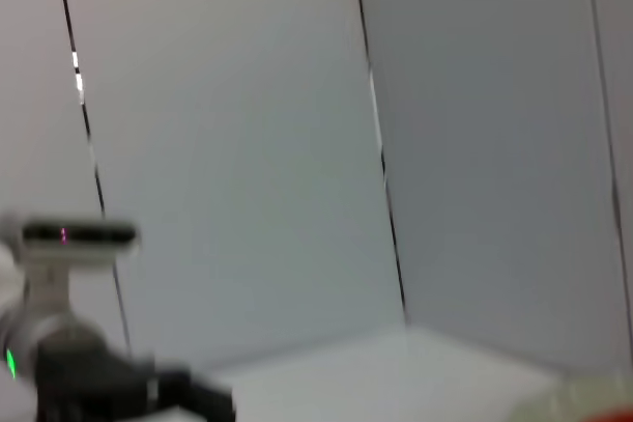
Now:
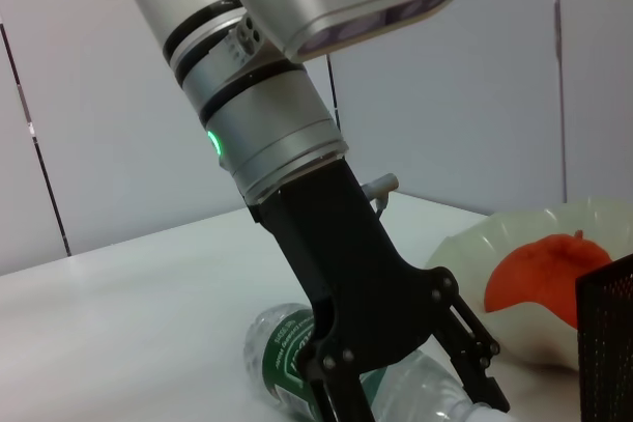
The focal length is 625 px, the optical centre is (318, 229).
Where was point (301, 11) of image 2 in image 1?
moved
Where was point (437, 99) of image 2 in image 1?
[498, 259]
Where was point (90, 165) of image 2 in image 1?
[165, 311]
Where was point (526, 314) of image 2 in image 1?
out of view
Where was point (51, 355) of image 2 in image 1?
out of view
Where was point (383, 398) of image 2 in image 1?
out of view
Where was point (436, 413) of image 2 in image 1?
out of view
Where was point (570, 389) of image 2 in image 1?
out of view
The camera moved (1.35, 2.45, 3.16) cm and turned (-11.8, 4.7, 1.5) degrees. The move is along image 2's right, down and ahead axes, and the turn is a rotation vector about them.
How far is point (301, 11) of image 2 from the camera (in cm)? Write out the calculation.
Match in image 1: it moved, so can't triangulate
Estimated depth ~ 20.9 cm
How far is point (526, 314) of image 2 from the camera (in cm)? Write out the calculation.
Match in image 1: out of view, so can't triangulate
Estimated depth ~ 34.4 cm
